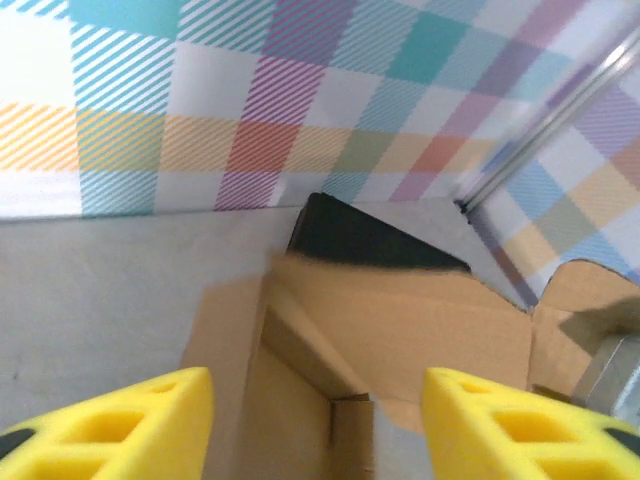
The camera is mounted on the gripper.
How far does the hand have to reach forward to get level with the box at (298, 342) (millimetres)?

Approximately 207 mm.

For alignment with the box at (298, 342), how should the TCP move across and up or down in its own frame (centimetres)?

Left: 1.4 cm / down: 16.2 cm.

